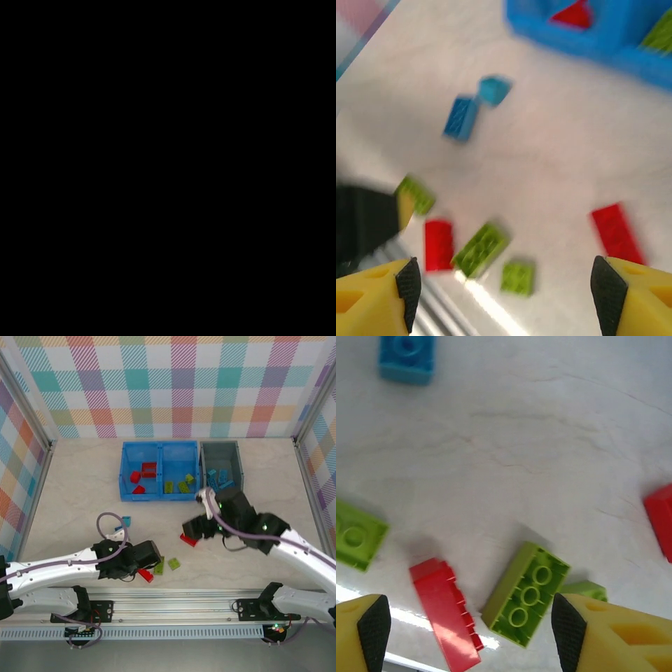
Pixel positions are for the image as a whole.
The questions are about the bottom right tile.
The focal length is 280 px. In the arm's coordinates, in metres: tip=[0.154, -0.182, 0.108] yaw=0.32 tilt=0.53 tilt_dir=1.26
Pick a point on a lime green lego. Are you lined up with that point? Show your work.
Lime green lego: pixel (526, 593)
Where the gripper would land: (422, 553)
Offset right in the picture ~ 0.066 m
Offset up in the picture ~ -0.029 m
Picture right, in the arm's axes = (cos(yaw), sin(yaw)) = (cos(0.32), sin(0.32)) = (0.949, 0.315)
Picture up, in the arm's axes = (-sin(yaw), cos(yaw)) = (-0.315, 0.949)
Move = offset right * picture right + offset up * picture up = 0.066 * (0.949, 0.315) + (-0.029) * (-0.315, 0.949) = (0.072, -0.007) m
Goal = tip + move = (0.154, -0.182) + (0.072, -0.007) = (0.226, -0.189) m
Length of the move = sqrt(0.072**2 + (-0.007)**2) = 0.072 m
Lined up (within 0.02 m)? 0.072 >= 0.02, so no
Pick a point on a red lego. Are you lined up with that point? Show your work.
Red lego: pixel (444, 616)
Where the gripper would land: (422, 553)
Offset right in the picture ~ 0.006 m
Offset up in the picture ~ -0.030 m
Picture right, in the arm's axes = (cos(yaw), sin(yaw)) = (cos(0.32), sin(0.32)) = (0.949, 0.315)
Picture up, in the arm's axes = (-sin(yaw), cos(yaw)) = (-0.315, 0.949)
Move = offset right * picture right + offset up * picture up = 0.006 * (0.949, 0.315) + (-0.030) * (-0.315, 0.949) = (0.015, -0.027) m
Goal = tip + move = (0.154, -0.182) + (0.015, -0.027) = (0.169, -0.209) m
Length of the move = sqrt(0.015**2 + (-0.027)**2) = 0.031 m
Lined up (within 0.02 m)? 0.031 >= 0.02, so no
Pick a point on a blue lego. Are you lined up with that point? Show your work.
Blue lego: pixel (407, 357)
Where the gripper would land: (422, 553)
Offset right in the picture ~ -0.012 m
Offset up in the picture ~ 0.118 m
Picture right, in the arm's axes = (cos(yaw), sin(yaw)) = (cos(0.32), sin(0.32)) = (0.949, 0.315)
Picture up, in the arm's axes = (-sin(yaw), cos(yaw)) = (-0.315, 0.949)
Move = offset right * picture right + offset up * picture up = -0.012 * (0.949, 0.315) + 0.118 * (-0.315, 0.949) = (-0.049, 0.108) m
Goal = tip + move = (0.154, -0.182) + (-0.049, 0.108) = (0.105, -0.074) m
Length of the move = sqrt((-0.049)**2 + 0.108**2) = 0.119 m
Lined up (within 0.02 m)? 0.119 >= 0.02, so no
